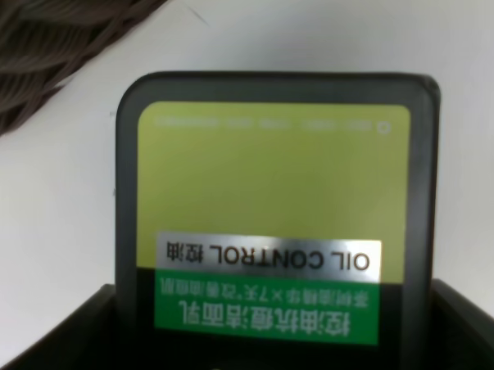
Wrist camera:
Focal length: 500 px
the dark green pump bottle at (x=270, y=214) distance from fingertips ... 39 mm
